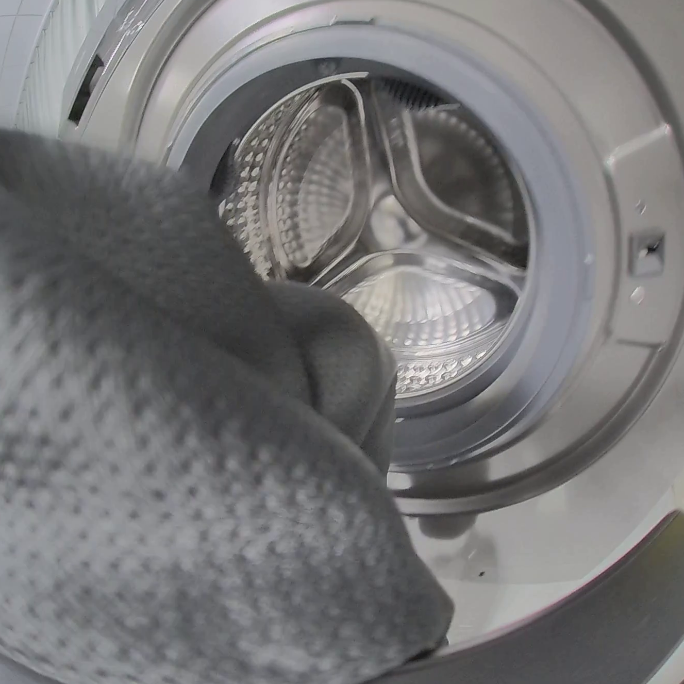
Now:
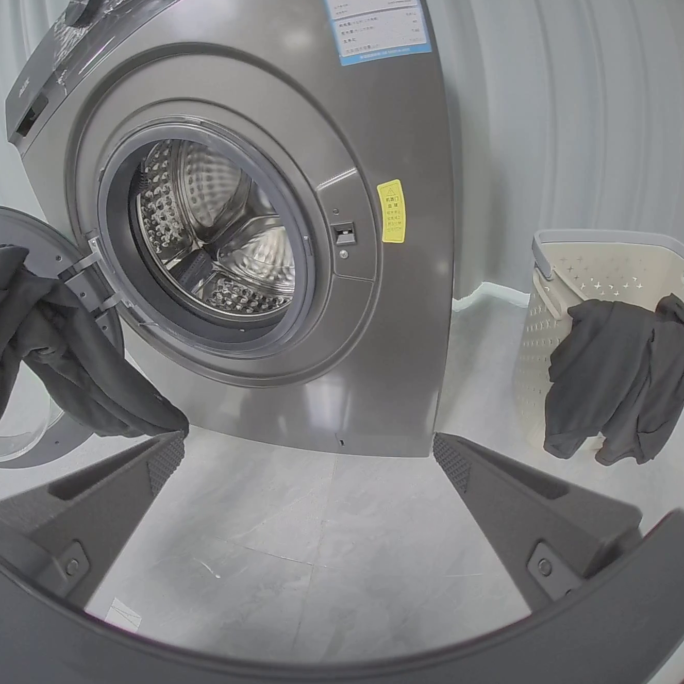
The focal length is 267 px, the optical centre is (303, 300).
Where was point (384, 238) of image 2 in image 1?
out of view
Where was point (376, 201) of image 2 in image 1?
out of view
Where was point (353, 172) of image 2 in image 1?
[665, 132]
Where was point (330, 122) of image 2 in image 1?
[621, 42]
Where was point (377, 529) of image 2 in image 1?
out of view
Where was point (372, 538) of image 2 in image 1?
out of view
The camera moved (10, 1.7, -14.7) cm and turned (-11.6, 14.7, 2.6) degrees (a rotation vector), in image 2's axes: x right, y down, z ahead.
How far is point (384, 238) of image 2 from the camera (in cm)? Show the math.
Match in image 1: out of view, so can't triangulate
Depth ≈ 23.1 cm
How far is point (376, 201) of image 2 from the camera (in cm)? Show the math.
Match in image 1: out of view, so can't triangulate
Depth ≈ 21.5 cm
